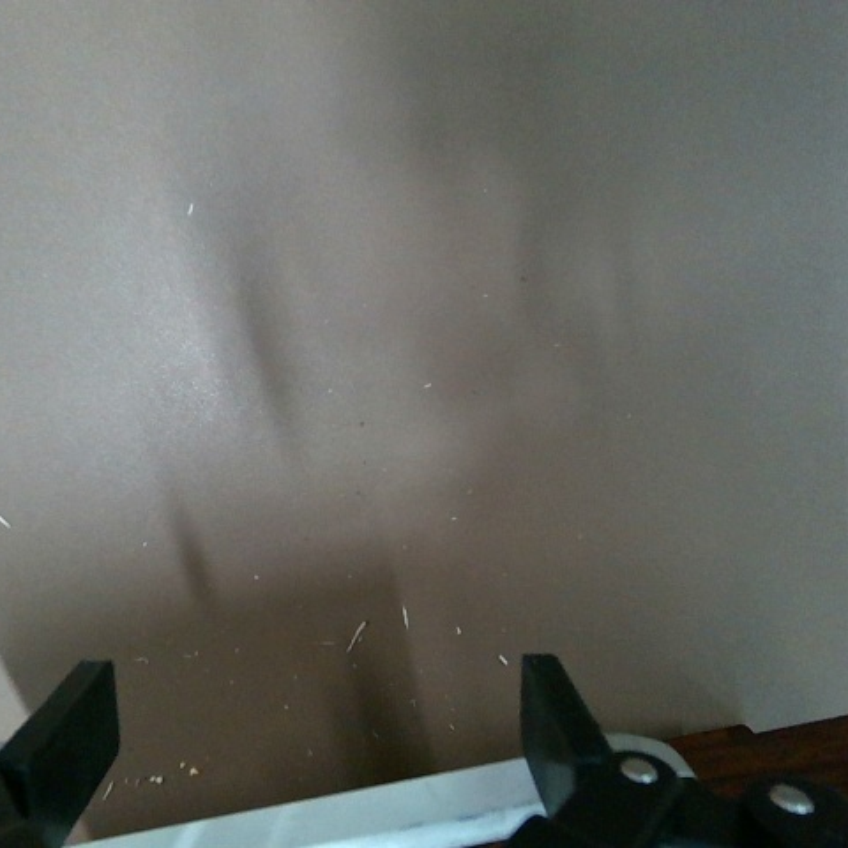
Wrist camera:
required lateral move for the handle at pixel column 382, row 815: right
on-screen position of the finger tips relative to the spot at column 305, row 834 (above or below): above
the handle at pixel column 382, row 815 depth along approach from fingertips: 2 in
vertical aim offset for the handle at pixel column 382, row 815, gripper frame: down by 3 in
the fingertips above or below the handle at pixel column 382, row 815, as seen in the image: above
